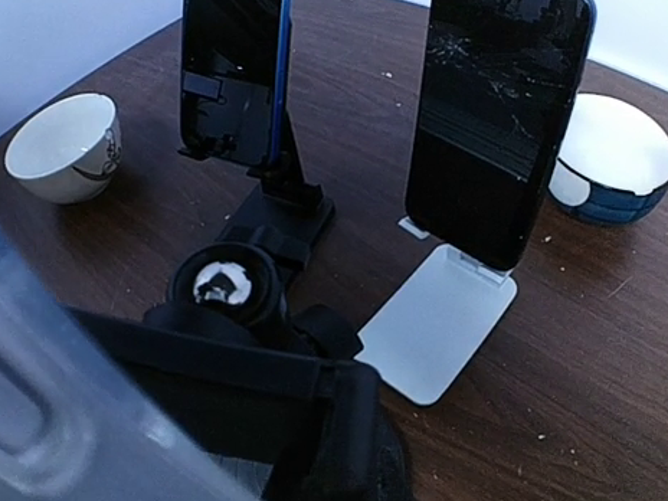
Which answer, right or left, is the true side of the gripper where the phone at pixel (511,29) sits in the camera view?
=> right
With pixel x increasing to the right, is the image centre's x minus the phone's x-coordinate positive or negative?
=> negative
